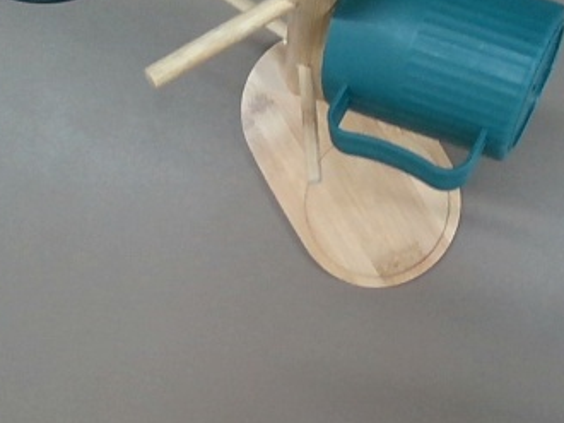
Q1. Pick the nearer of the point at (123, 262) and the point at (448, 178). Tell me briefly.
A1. The point at (448, 178) sits closer.

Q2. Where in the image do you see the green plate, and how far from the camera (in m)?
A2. I can't spot any green plate.

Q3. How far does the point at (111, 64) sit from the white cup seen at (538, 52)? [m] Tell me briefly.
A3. This photo doesn't show any white cup.

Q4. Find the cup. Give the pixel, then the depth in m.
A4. (446, 48), 0.309 meters

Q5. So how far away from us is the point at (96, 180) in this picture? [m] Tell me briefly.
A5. Its depth is about 0.557 meters.

